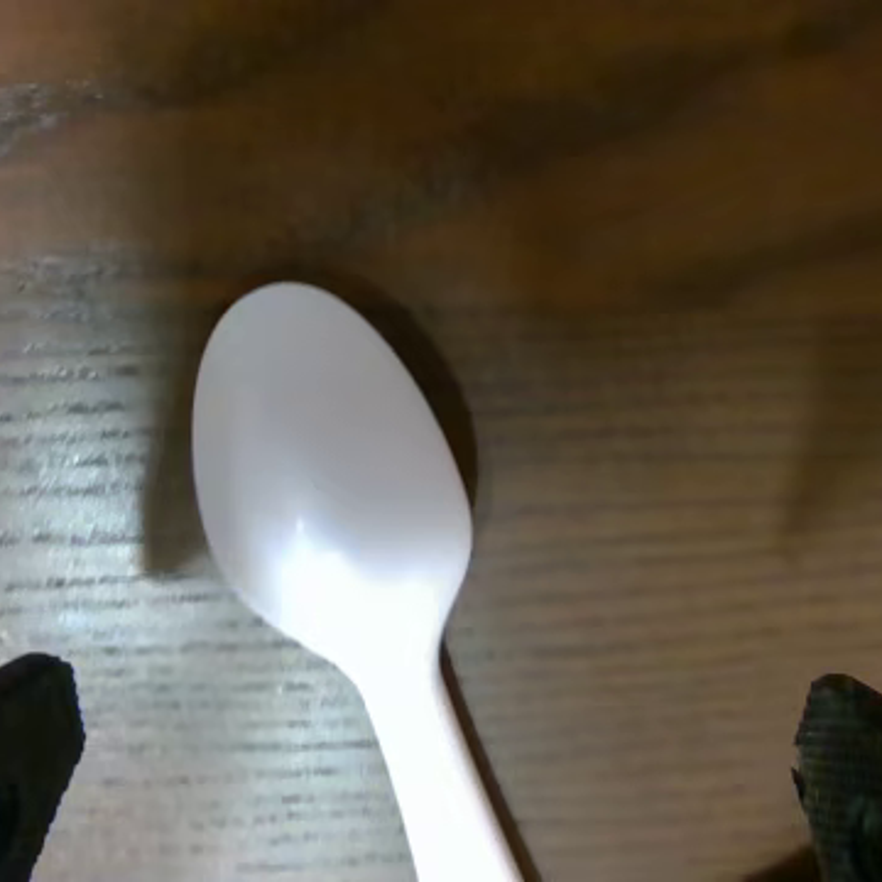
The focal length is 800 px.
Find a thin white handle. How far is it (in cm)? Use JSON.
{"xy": [447, 812], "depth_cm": 12.9}
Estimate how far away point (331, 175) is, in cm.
9.3
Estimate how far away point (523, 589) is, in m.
0.115
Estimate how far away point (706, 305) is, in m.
0.100
